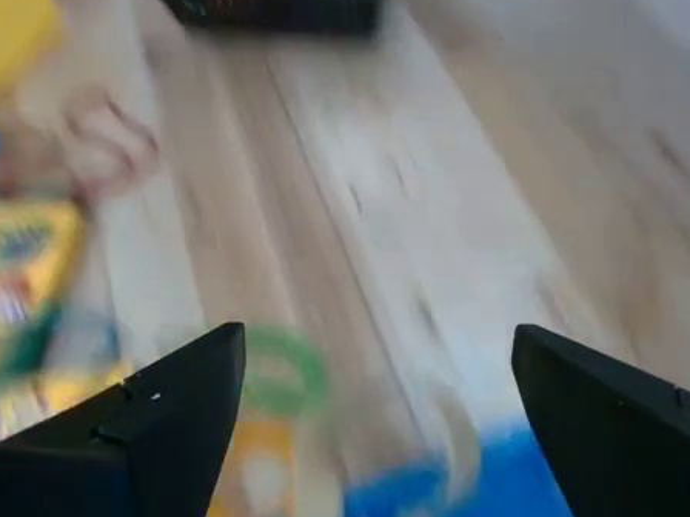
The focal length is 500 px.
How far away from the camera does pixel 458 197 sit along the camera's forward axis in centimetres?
26.9

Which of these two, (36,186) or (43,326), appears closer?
(43,326)

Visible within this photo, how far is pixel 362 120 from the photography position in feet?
0.97

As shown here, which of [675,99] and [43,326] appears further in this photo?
[675,99]

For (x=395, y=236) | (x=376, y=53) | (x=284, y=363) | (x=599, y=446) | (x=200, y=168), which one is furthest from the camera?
(x=376, y=53)

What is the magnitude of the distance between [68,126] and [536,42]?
11.82 inches

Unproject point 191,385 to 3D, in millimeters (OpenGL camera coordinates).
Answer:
(-23, -19, -76)

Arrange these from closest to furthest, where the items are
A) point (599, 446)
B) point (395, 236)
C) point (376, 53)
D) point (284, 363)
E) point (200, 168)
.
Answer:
1. point (599, 446)
2. point (284, 363)
3. point (395, 236)
4. point (200, 168)
5. point (376, 53)

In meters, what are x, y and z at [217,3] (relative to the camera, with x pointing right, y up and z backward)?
(-0.081, 0.162, -0.314)

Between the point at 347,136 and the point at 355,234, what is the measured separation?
66 mm

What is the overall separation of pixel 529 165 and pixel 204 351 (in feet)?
0.77

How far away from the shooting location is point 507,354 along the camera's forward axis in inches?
9.11

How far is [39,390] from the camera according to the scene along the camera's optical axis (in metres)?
0.21

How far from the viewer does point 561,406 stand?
88mm

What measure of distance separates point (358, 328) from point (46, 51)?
30.2cm

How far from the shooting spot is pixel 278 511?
0.21 meters

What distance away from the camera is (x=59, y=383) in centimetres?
21.3

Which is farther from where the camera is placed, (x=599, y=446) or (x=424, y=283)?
(x=424, y=283)

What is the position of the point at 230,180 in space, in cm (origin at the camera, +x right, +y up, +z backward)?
(-6.6, 4.5, -28.5)

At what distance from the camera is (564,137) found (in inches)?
11.01

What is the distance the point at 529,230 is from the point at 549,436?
181mm

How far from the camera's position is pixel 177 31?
0.34 m

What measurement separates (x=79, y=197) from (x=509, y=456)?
0.27 m
